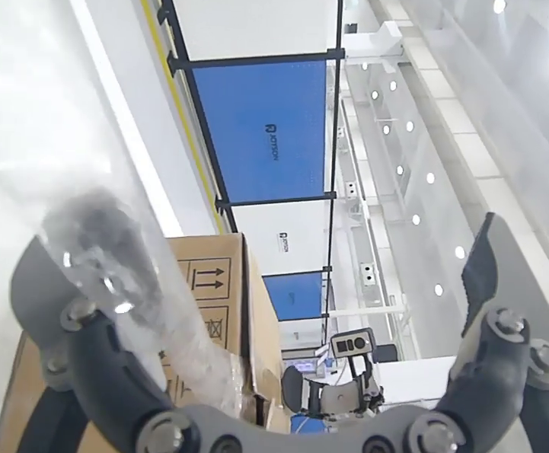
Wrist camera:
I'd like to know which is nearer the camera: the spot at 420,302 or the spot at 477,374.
The spot at 477,374.

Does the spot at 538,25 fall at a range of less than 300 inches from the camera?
Yes.

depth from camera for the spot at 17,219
10.8 inches.

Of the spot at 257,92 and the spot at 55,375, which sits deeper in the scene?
The spot at 257,92.

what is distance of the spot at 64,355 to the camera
3.2 inches.

